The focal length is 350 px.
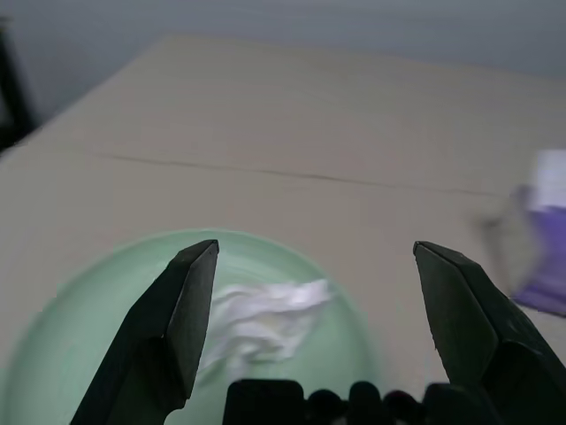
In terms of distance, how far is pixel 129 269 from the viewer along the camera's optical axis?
229 millimetres

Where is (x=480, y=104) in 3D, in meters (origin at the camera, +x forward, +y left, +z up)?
(0.617, -0.353, 0.202)

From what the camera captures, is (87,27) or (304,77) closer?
(304,77)

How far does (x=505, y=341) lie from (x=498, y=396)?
0.046 feet

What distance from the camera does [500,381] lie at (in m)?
0.07

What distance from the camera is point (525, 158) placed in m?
0.46

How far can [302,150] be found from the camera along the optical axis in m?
0.43

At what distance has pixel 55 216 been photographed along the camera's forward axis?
30.2 cm

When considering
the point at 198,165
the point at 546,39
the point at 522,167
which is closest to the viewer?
the point at 198,165

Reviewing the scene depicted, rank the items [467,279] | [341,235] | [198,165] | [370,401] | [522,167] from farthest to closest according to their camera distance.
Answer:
[522,167] → [198,165] → [341,235] → [467,279] → [370,401]

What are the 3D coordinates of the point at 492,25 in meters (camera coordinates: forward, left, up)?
(1.100, -0.667, 0.616)

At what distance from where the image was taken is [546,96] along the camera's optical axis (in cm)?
68.4

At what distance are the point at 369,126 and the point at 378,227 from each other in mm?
227

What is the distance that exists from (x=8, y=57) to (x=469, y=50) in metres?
1.39

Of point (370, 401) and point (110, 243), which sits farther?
point (110, 243)

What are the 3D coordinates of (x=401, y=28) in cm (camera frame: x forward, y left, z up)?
(112.4, -38.5, 61.6)

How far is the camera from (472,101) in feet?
2.05

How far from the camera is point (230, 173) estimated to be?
0.38 metres

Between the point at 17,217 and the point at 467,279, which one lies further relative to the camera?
the point at 17,217

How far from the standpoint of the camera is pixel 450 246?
315 millimetres

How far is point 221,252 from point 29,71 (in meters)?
1.53

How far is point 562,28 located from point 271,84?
1.10 metres

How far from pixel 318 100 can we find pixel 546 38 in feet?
3.45
